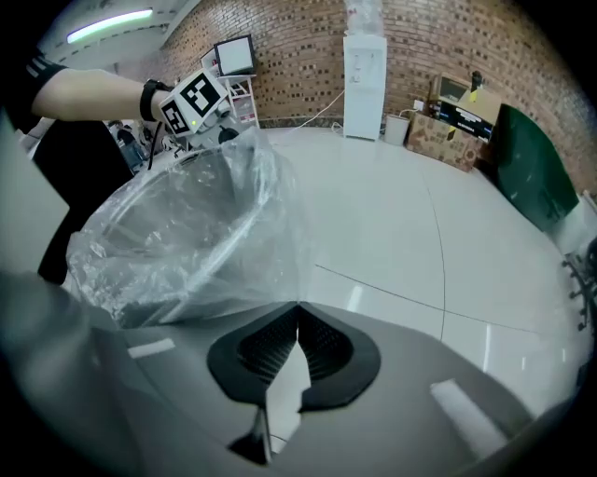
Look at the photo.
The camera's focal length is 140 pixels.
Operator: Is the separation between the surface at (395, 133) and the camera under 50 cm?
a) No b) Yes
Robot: a
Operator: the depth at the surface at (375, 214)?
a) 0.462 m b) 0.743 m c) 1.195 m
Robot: a
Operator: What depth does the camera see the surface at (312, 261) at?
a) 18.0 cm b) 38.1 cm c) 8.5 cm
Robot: b
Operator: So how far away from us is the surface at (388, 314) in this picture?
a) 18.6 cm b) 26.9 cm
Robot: b
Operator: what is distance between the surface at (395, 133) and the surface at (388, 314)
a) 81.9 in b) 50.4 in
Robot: b
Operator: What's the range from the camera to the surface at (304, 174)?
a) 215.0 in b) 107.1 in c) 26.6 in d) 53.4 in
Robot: c
